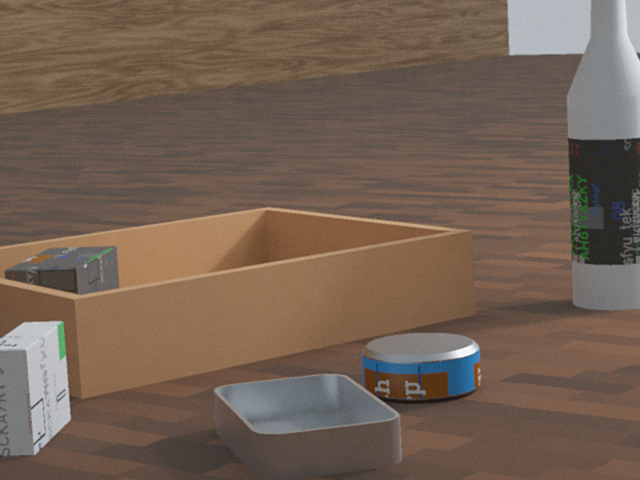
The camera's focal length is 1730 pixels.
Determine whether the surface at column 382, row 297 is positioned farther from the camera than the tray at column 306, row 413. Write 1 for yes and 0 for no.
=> 1
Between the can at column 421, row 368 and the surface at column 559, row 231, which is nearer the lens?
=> The can at column 421, row 368
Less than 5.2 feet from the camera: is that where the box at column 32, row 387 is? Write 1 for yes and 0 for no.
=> 1
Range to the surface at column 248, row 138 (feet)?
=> Roughly 11.3 feet
